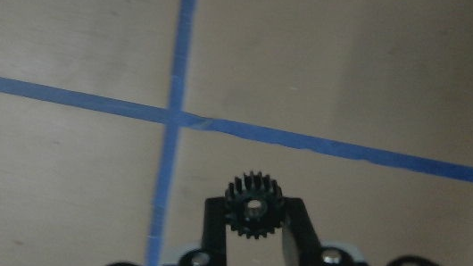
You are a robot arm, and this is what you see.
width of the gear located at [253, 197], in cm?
Looks like 2.0 centimeters.

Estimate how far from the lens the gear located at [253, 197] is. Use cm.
Maybe 14.2 centimeters.

